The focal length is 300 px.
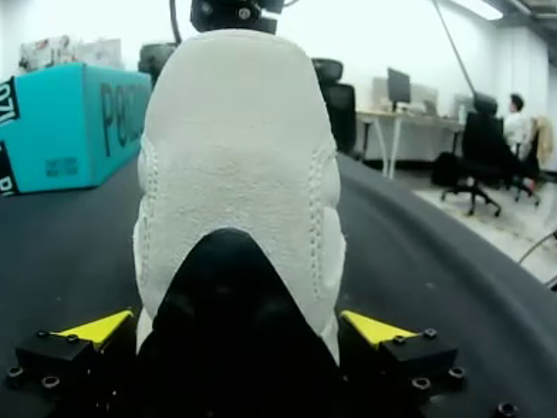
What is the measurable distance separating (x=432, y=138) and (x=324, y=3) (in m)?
2.077

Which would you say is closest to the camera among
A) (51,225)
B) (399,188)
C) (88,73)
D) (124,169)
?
(51,225)

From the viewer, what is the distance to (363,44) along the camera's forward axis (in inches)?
114.25

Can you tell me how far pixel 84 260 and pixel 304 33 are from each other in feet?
10.515

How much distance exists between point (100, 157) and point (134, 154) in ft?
0.504

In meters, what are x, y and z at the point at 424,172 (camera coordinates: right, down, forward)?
(1.828, -0.443, 3.419)

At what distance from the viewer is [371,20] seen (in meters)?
2.819

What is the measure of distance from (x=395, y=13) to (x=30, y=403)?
3.948 m

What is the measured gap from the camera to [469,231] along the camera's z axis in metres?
0.250

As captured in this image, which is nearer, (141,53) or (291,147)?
(291,147)

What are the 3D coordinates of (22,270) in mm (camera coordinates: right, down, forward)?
(-179, 45, 151)

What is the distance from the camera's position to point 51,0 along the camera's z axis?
1.986 m

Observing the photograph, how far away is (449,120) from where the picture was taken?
9.953 ft

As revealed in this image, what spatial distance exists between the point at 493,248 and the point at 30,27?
13.136 ft

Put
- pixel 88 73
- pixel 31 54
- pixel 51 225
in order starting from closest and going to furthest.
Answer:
pixel 51 225 < pixel 88 73 < pixel 31 54

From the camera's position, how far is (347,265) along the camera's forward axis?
19.2 centimetres

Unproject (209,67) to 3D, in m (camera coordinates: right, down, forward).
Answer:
(-0.020, -0.045, 0.085)

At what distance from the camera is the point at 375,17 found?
2.812 meters

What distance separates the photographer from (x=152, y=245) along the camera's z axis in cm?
8.3

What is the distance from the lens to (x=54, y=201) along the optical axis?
0.906 feet

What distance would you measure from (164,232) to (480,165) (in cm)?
321.1

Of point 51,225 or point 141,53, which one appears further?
point 141,53
